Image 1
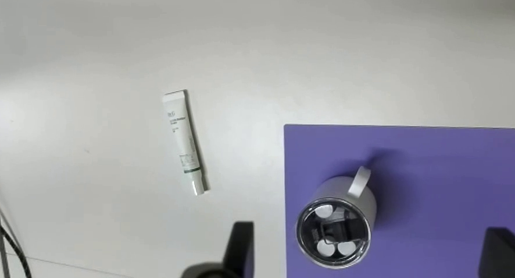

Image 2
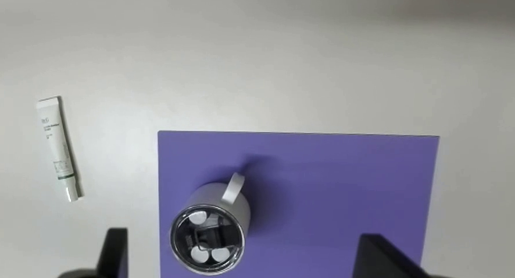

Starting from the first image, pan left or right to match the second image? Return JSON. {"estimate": "right"}
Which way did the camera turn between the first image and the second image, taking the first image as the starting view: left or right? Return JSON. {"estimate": "right"}
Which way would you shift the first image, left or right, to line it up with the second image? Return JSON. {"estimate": "left"}
